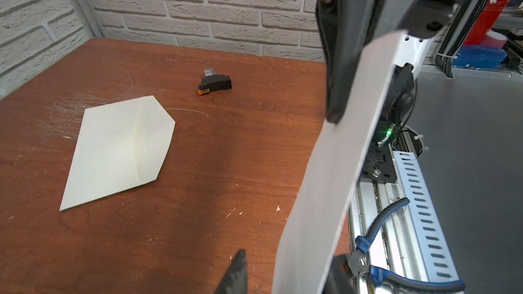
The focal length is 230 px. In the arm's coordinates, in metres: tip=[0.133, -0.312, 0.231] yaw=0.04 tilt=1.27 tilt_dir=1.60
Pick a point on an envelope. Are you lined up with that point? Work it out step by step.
Envelope: at (125, 135)
Going straight down, the gripper lands: below the picture
Gap right in the picture: about -0.286 m
Gap up in the picture: about 0.270 m
Picture right, in the arm's axes = (cos(yaw), sin(yaw)) = (cos(0.04), sin(0.04)) = (0.999, 0.040)
Picture up, in the arm's axes = (-sin(yaw), cos(yaw)) = (-0.040, 0.999)
Move = gap right * picture right + gap up * picture up = -0.286 * (0.999, 0.040) + 0.270 * (-0.040, 0.999) = (-0.297, 0.258) m
Goal = tip + move = (0.133, -0.312) + (-0.297, 0.258) = (-0.164, -0.054) m
Length of the move = sqrt((-0.297)^2 + 0.258^2) = 0.393 m
Lined up (within 0.02 m)? 0.393 >= 0.02, so no
